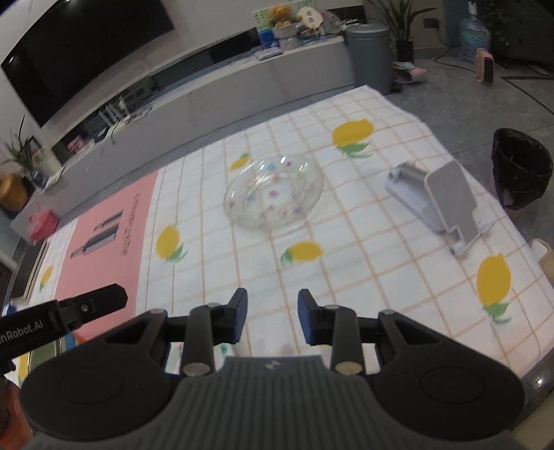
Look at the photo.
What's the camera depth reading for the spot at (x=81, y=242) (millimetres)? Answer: About 494 millimeters.
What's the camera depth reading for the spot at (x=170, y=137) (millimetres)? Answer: About 1443 millimeters.
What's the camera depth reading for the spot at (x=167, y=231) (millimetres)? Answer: About 409 millimeters.
